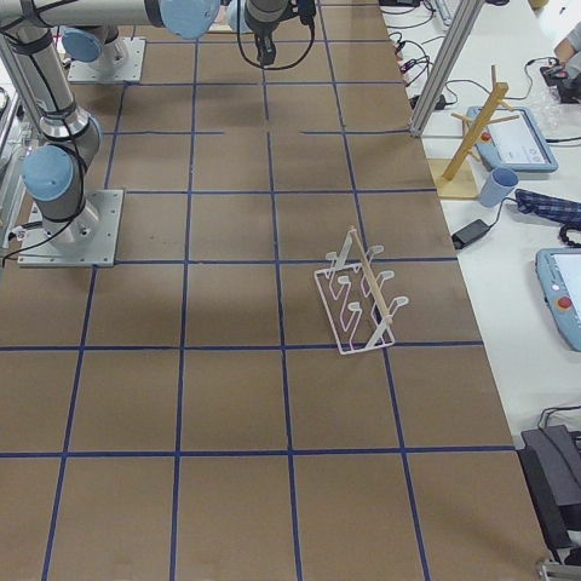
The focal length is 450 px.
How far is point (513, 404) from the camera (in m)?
1.065
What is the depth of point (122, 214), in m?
1.255
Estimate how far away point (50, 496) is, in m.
0.906
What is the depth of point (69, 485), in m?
0.915
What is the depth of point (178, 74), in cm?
156.9
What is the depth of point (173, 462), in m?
0.936
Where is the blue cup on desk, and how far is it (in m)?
(498, 185), 1.289 m
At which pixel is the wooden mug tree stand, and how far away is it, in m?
(454, 176), 1.394 m
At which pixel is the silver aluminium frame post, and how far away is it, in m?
(462, 24), 1.103 m
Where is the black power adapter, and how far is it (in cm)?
(460, 237), 128.4 cm
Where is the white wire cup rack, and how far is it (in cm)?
(351, 289), 113.9 cm
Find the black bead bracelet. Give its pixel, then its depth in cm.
(568, 226), 130.9 cm
